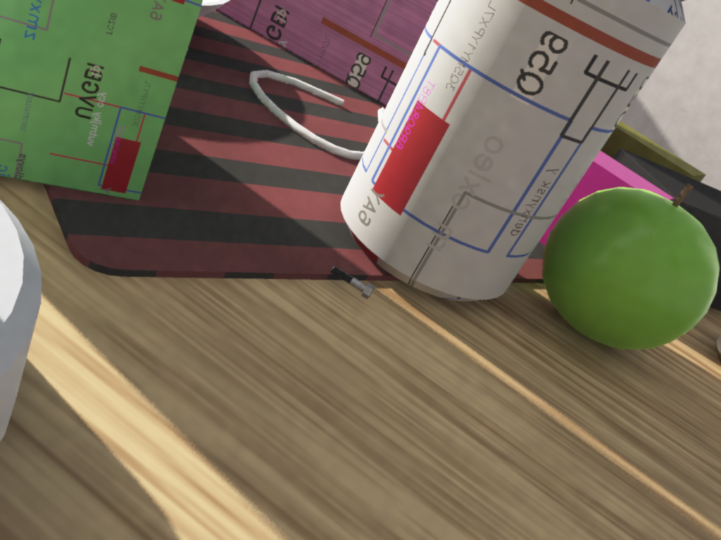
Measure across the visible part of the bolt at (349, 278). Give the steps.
True span ~ 1.6 cm
Edges: (333, 268), (371, 293)
Apparent span = sqrt((371 - 333)**2 + (293 - 268)**2) = 45 px
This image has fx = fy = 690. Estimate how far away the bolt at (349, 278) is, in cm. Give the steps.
Depth = focal length * true span / apparent span = 690 * 1.6 / 45 = 24.5 cm
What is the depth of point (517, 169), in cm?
23.5
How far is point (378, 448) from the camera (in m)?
0.188
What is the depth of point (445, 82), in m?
0.234
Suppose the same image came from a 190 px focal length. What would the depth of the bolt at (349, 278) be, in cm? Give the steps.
Depth = focal length * true span / apparent span = 190 * 1.6 / 45 = 6.8 cm
